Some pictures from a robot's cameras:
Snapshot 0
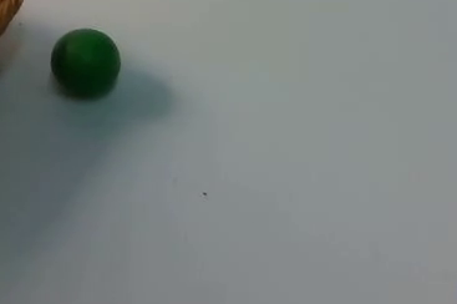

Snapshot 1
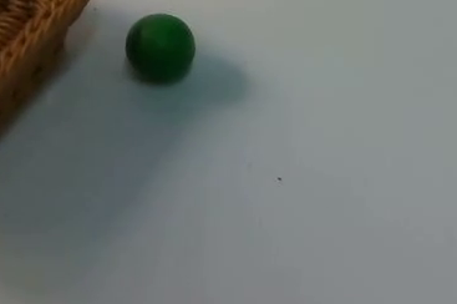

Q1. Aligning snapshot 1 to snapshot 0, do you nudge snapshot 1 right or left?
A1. left

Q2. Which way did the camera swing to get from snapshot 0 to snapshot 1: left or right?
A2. left

